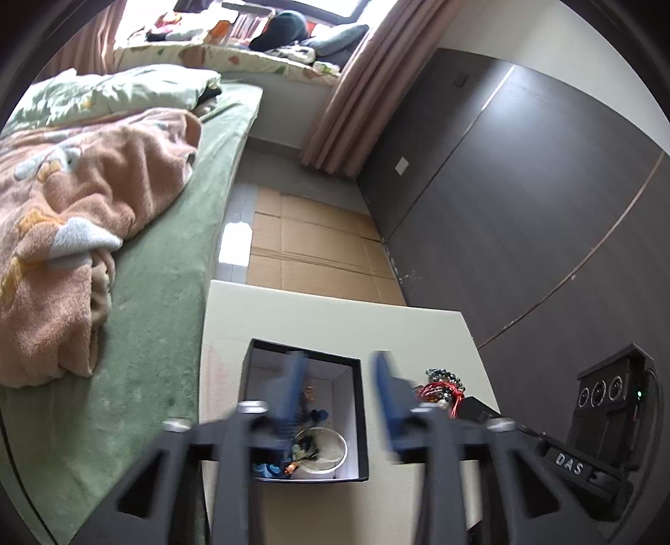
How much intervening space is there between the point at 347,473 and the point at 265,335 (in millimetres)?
166

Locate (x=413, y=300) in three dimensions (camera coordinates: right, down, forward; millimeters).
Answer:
(332, 39, 1087)

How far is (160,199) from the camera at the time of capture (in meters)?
0.290

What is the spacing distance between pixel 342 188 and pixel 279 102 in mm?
701

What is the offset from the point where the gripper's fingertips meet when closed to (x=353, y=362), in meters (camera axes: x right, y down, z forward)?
(0.015, 0.031, 0.105)

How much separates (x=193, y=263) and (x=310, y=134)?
4.659ft

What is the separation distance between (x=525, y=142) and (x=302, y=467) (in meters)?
1.045

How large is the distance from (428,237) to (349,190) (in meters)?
0.773

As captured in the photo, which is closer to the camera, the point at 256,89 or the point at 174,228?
the point at 174,228

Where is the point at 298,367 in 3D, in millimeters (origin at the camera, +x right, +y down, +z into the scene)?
(-16, 32, 105)

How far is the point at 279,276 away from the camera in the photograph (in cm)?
91.9

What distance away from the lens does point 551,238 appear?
54.8 centimetres

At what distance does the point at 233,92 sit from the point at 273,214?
2.087ft

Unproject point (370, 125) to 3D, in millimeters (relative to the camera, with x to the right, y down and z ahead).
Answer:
(203, -1010, 1323)

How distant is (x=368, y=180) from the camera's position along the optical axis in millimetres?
1571

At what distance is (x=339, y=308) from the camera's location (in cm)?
34.4

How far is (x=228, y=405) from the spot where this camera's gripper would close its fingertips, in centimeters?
14.5

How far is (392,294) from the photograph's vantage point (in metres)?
1.126

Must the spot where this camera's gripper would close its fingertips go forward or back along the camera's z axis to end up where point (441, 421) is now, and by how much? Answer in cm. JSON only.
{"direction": "back", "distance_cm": 5.7}

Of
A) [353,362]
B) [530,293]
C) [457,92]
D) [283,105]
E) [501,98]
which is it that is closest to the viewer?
[353,362]

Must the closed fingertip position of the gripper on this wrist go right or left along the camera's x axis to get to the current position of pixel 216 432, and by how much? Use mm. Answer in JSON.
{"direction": "left", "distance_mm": 39}

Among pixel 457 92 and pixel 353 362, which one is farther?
pixel 457 92

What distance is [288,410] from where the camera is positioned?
0.079 meters

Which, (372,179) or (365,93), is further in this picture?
(372,179)

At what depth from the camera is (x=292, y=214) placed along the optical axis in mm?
1187

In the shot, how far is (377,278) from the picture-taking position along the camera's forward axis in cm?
115.2

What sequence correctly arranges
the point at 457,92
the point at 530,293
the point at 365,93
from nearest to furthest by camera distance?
1. the point at 530,293
2. the point at 457,92
3. the point at 365,93
